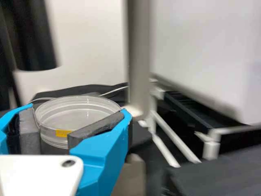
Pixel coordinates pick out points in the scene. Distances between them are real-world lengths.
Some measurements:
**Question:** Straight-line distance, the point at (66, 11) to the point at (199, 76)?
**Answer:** approx 65.7 cm

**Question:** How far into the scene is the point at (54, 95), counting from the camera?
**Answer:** Maybe 78.2 cm.

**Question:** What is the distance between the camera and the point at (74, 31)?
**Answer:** It's about 78.3 cm away.

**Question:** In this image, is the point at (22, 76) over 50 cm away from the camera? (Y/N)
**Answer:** Y.

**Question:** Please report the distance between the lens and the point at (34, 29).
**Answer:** Roughly 15.2 cm.

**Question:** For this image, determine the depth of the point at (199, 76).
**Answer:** 30.9 cm, roughly.

